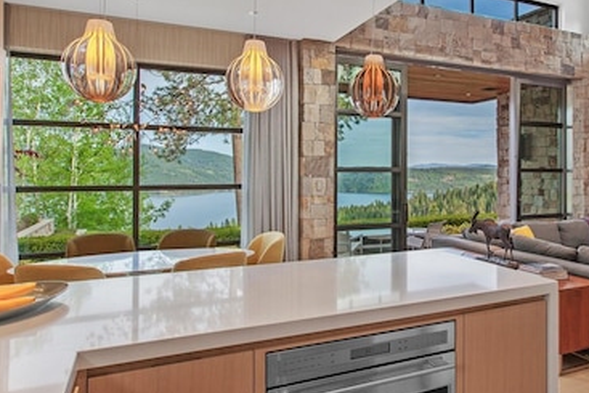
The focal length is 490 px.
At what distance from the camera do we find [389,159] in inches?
240

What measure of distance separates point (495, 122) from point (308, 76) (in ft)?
13.8

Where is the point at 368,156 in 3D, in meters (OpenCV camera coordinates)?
(0.95, -0.51, 6.04)

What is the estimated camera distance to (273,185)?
5.52 meters

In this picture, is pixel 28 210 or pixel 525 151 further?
pixel 525 151

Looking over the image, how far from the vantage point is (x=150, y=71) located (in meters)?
5.47

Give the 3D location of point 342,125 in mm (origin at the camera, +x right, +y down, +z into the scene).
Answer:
(616, -877, 5965)

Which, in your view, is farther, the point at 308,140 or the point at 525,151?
the point at 525,151

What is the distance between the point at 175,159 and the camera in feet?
18.3

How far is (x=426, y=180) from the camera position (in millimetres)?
7750

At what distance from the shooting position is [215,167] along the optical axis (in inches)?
225

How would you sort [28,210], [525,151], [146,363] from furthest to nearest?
[525,151], [28,210], [146,363]

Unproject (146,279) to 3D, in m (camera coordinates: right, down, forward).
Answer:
(-0.60, 0.34, 2.16)

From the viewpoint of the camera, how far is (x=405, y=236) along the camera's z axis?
20.2ft

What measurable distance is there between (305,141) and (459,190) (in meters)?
3.55

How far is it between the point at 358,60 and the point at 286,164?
1.66 metres

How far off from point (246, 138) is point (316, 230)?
1304mm

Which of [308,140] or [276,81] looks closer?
[276,81]

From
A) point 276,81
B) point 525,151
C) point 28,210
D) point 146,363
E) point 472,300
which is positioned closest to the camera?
point 146,363

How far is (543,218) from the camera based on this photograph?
7.07 meters

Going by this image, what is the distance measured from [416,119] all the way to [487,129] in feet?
4.46

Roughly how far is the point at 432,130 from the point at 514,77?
64.8 inches

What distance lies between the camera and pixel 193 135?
18.5ft
